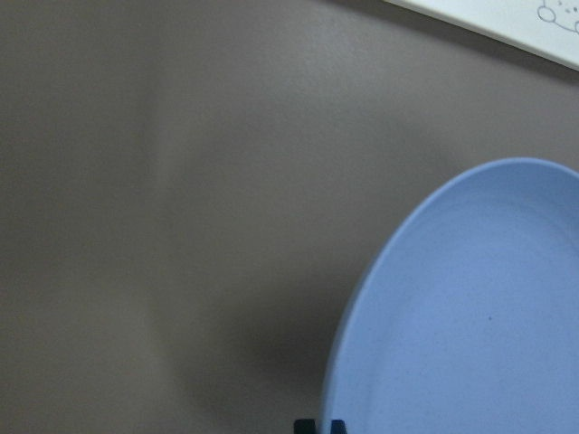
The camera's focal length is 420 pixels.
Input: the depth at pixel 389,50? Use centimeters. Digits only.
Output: 27.5
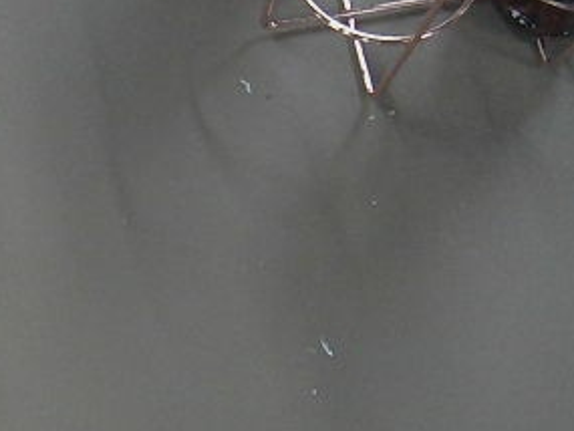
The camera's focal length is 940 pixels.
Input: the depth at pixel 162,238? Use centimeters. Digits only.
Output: 41.9
